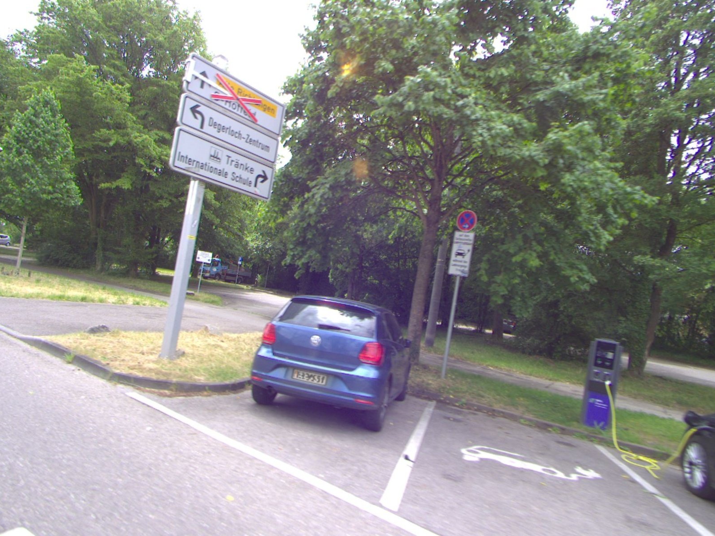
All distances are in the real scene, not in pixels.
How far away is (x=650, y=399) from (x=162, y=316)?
13239 millimetres

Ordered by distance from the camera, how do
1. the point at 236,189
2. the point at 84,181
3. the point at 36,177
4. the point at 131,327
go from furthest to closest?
1. the point at 84,181
2. the point at 36,177
3. the point at 131,327
4. the point at 236,189

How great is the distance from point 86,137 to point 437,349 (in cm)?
2007

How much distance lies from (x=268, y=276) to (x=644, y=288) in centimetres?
4011

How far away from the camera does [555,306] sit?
16.0 metres

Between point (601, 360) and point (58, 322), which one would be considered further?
point (58, 322)

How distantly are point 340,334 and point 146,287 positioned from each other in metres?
20.5

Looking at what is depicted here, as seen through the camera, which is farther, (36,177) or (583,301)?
(36,177)

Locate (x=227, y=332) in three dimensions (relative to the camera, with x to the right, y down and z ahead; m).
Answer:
(-3.30, 1.58, 11.10)

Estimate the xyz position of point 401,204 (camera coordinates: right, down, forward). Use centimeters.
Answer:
(133, -184, 1340)

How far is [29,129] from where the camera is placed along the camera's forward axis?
1544 centimetres

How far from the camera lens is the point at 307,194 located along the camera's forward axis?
33.3 ft

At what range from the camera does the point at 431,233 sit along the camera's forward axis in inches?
391

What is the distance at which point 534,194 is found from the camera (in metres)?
8.34

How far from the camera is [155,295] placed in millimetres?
19178

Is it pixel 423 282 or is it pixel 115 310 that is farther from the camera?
pixel 115 310

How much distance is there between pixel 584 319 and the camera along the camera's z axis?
46.6ft

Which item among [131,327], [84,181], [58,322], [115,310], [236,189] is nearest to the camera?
[236,189]

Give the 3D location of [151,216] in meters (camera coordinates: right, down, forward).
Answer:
(-11.41, -2.73, 24.32)

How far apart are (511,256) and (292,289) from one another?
41.6 m

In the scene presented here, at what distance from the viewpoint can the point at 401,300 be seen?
21.4m

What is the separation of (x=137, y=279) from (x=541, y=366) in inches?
870

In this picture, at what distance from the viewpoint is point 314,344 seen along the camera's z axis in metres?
4.93
